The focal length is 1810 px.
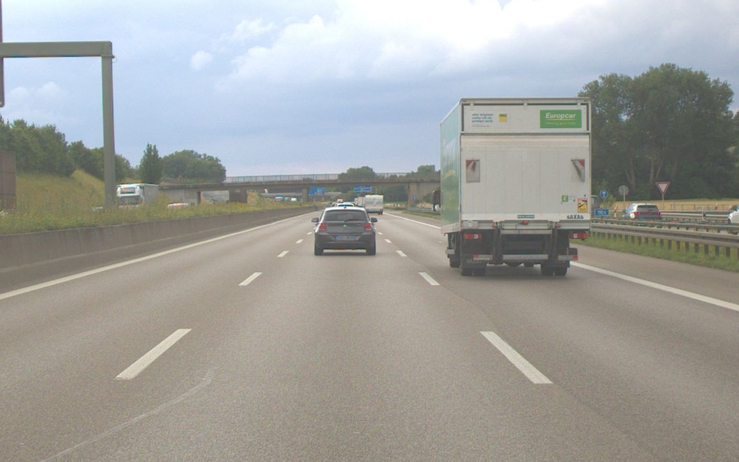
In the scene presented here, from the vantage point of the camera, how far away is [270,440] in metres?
11.4

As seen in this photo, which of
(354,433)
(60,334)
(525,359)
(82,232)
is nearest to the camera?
(354,433)

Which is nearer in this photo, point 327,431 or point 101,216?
point 327,431

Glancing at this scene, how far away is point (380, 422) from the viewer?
12373 mm

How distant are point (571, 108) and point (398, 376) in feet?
61.7

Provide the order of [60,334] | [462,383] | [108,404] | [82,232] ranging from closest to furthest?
[108,404]
[462,383]
[60,334]
[82,232]

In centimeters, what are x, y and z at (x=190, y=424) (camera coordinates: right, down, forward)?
(-120, 129, 1217)

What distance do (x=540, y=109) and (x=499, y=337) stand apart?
1434cm

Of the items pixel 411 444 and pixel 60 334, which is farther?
pixel 60 334

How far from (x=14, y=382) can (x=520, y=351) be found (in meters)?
5.44

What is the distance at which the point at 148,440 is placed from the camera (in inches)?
448

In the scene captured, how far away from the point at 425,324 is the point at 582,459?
1149cm

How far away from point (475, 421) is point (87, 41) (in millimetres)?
54523

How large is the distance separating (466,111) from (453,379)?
23.1 meters

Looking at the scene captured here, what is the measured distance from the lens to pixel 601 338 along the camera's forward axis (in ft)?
65.0

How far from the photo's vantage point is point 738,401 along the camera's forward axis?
13.7 meters

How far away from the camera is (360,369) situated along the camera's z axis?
53.2ft

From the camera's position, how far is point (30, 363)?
16758mm

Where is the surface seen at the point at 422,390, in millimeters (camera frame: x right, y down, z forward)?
(427, 1267, 14515)

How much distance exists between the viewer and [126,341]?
19.2m

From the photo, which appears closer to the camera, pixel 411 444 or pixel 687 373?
pixel 411 444

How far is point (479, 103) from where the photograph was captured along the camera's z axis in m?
33.6

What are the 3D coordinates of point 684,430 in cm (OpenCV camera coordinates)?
(208, 131, 1201)
